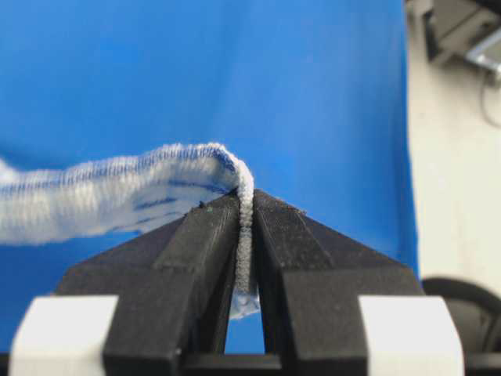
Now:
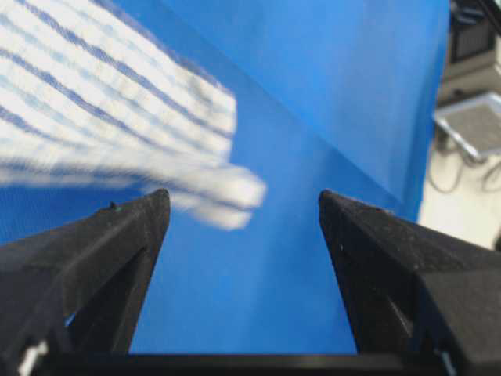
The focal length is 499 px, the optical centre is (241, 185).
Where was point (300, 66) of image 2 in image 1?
[253, 145]
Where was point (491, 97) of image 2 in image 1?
out of view
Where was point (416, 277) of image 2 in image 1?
on the gripper
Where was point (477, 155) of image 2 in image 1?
out of view
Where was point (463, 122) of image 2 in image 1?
[495, 57]
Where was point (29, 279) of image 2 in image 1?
on the gripper
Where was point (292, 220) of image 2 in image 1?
hidden
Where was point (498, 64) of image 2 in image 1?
out of view
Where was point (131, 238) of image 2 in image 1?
on the gripper
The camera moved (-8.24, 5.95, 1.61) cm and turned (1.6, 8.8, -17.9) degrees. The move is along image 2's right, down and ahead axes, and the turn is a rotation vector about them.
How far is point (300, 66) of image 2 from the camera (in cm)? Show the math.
Match in image 1: (253, 145)
Lens distortion: small
Without the rotation = (253, 145) rotated by (-1.6, -8.8, 17.9) degrees = (187, 152)
Disparity in x = 187 - 300 = -113 px
Pixels from centre = 187 - 241 = -54 px
Depth = (focal length * move right - pixels from centre * move ahead) / disparity = (499 * (-8.24) - (-54) * 1.61) / (-113) = (-4111.76 - (-86.94)) / (-113) = -4024.82 / (-113) = 35.6 cm
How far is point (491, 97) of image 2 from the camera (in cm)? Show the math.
Match in image 1: out of view, so can't triangulate
Depth by eye ≈ 114.3 cm
